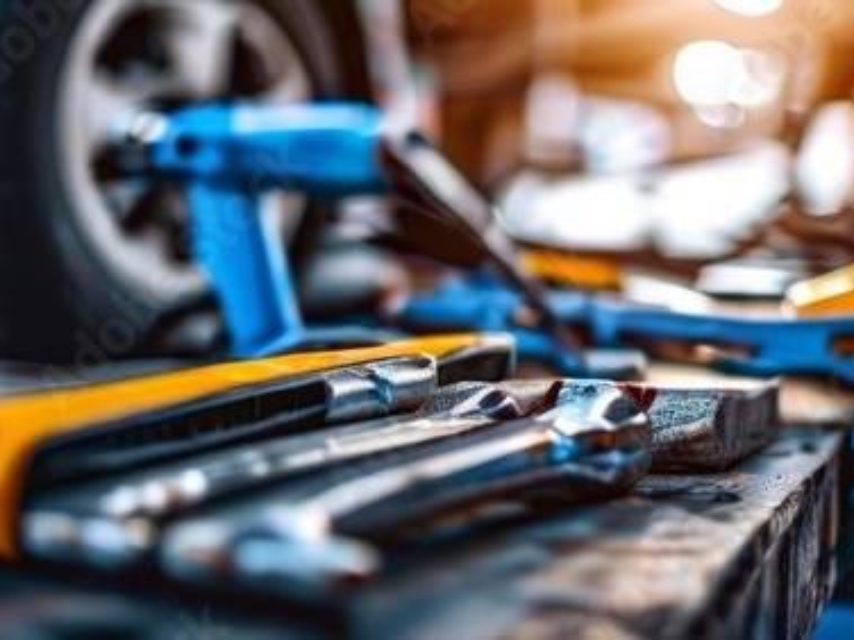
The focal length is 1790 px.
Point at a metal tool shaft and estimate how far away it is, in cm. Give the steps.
Location: (414, 493)
Endpoints: (164, 570), (646, 420)
Size in the image = √((646 − 164)² + (570 − 420)²) = 505 px
Actual size ≈ 15.6 cm
Distance from the camera = focal length × actual size / size in the image = 1790 × 15.6 / 505 = 55.3 cm
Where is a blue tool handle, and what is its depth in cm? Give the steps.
Location: (246, 268)
Endpoints: (210, 182), (278, 350)
Size in the image = √((278 − 210)² + (350 − 182)²) = 181 px
Actual size ≈ 9.7 cm
Distance from the camera = focal length × actual size / size in the image = 1790 × 9.7 / 181 = 95.9 cm
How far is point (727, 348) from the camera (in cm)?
96.2
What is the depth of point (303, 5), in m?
1.15
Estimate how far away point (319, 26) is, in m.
1.18
